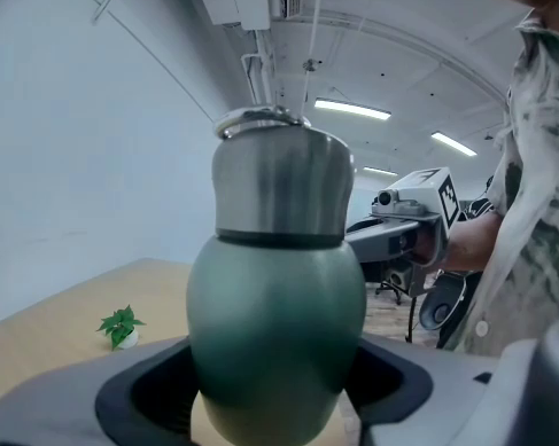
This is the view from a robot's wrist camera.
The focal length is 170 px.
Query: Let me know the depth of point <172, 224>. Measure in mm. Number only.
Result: 1457
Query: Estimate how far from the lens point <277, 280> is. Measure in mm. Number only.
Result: 81
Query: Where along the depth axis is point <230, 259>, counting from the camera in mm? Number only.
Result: 86
